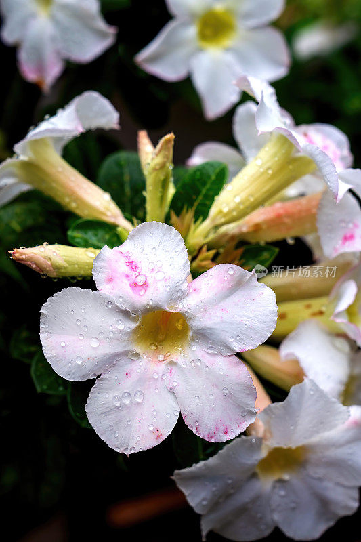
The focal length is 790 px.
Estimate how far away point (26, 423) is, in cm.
26.4
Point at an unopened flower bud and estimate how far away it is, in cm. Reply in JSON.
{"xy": [57, 259], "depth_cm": 21.0}
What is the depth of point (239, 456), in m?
0.22
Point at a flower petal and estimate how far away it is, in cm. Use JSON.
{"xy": [73, 122], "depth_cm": 22.9}
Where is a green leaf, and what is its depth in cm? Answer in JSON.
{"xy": [124, 182], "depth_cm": 27.1}
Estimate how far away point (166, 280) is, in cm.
19.5
